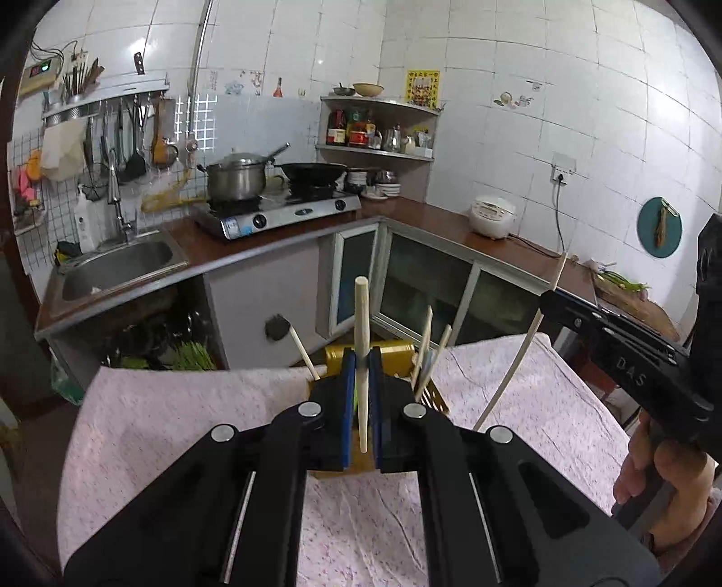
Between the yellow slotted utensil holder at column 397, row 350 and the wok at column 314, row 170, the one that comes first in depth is the yellow slotted utensil holder.
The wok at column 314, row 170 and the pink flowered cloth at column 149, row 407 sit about 112 centimeters from each other.
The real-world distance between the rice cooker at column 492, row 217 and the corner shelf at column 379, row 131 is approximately 95 centimeters.
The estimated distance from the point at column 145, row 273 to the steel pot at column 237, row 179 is 47 centimeters.
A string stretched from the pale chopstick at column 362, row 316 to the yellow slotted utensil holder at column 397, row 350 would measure 22 centimeters.
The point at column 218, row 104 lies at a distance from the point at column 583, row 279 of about 197 centimeters.
